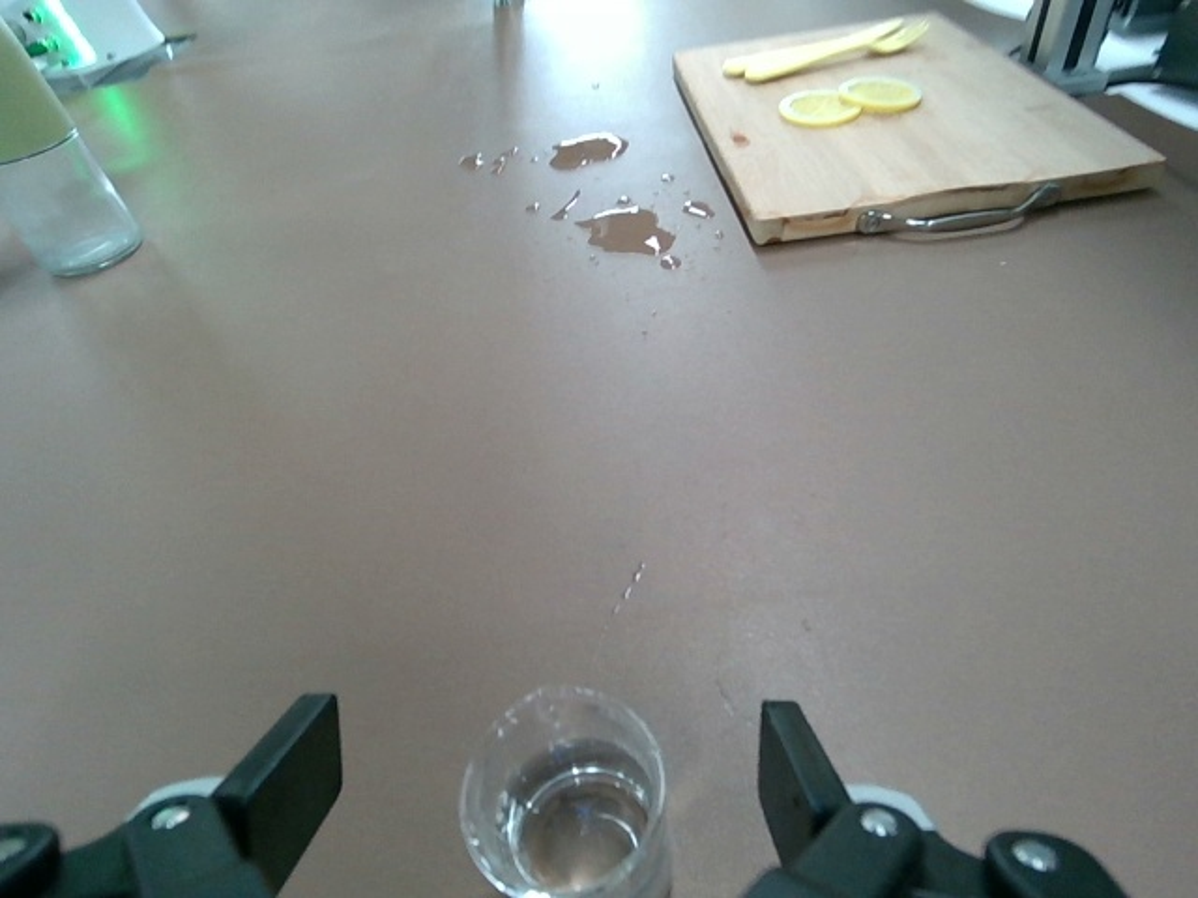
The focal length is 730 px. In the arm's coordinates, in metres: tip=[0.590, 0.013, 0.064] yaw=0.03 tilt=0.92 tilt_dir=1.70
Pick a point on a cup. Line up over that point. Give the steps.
Cup: pixel (564, 786)
Spot straight below the gripper: (600, 825)
Gap right in the picture ≈ -0.011 m
Gap up in the picture ≈ 0.012 m
Picture right, in the arm's axes = (cos(yaw), sin(yaw)) = (cos(0.03), sin(0.03)) = (1.000, 0.030)
Picture up, in the arm's axes = (-sin(yaw), cos(yaw)) = (-0.030, 1.000)
Move = gap right * picture right + gap up * picture up = -0.011 * (1.000, 0.030) + 0.012 * (-0.030, 1.000) = (-0.011, 0.012) m
Target = tip + move = (0.590, 0.013) + (-0.011, 0.012) = (0.579, 0.025) m
Distance to move = sqrt((-0.011)^2 + 0.012^2) = 0.016 m
Lined up to begin with (within 0.02 m)? 0.016 < 0.02, so yes
